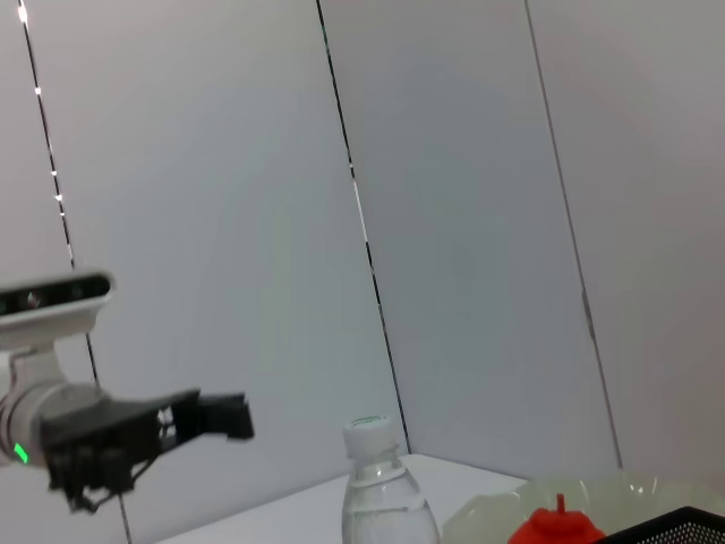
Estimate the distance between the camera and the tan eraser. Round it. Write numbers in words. Not found
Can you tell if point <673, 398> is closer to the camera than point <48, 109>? Yes
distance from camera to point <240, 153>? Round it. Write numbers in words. Ninety-five centimetres
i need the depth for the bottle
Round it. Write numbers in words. Forty-one centimetres
